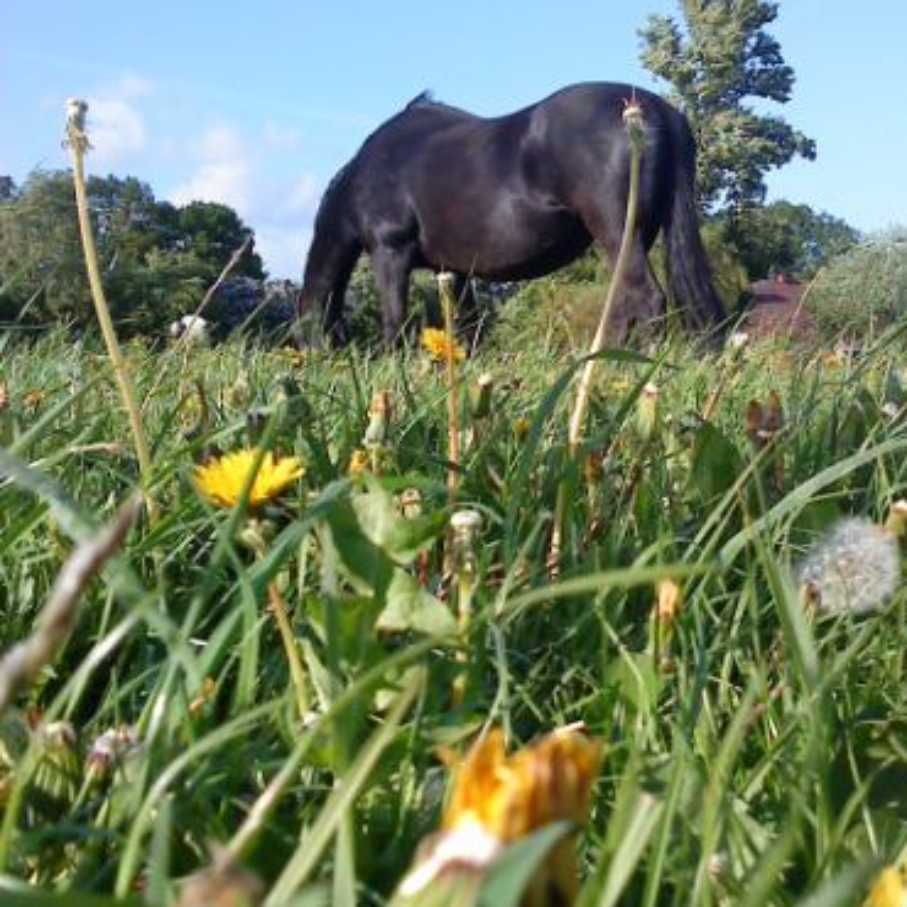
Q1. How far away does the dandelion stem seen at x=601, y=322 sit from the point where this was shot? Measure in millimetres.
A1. 1039 millimetres

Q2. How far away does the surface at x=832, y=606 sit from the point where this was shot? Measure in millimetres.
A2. 1001 millimetres

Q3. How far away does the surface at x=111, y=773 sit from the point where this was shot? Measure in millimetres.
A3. 893 millimetres

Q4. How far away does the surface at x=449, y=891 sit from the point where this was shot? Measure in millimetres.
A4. 784 millimetres

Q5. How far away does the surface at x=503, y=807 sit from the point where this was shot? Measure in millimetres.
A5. 794 millimetres

